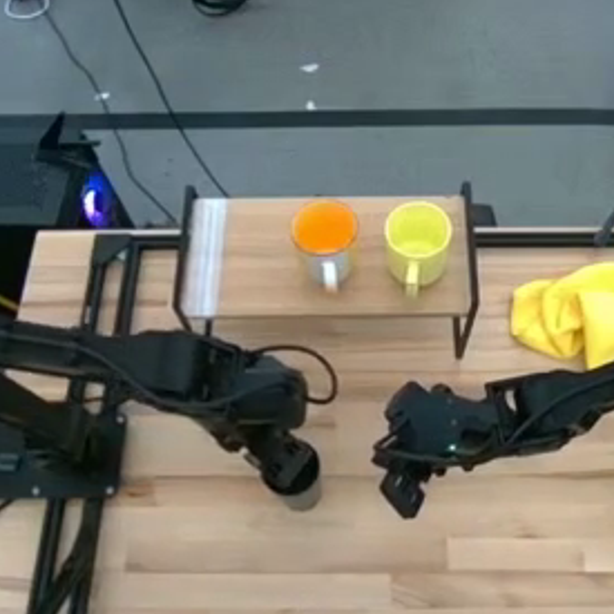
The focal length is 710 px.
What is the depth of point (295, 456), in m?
0.804
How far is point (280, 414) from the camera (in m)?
0.721
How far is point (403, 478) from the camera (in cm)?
79.2
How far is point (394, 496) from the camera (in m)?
0.787
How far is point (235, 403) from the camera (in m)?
0.726
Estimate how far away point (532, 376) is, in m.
0.758
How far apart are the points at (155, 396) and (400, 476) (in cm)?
28.0
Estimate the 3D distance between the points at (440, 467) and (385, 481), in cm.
8.1
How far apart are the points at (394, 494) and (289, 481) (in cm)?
12.1
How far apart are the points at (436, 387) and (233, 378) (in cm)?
27.9
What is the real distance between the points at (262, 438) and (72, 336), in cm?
24.8
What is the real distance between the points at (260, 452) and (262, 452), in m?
0.003
